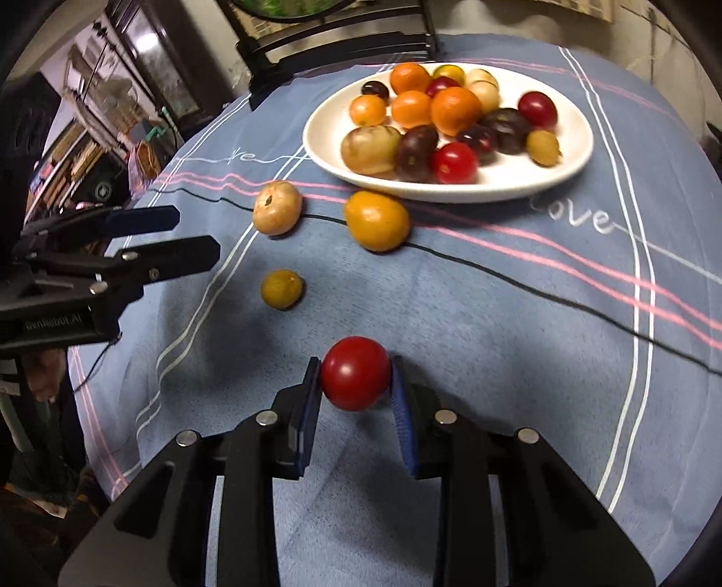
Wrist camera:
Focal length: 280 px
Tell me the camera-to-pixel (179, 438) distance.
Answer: Roughly 6.1 cm
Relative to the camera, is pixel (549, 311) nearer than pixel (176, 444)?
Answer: No
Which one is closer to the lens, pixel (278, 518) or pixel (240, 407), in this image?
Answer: Pixel (278, 518)
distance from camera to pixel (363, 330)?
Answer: Roughly 15.8 cm
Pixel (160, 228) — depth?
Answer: Roughly 15.3 cm
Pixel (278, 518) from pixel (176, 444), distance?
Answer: Roughly 10.6 cm
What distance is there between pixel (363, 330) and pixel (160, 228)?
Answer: Roughly 15.6 cm
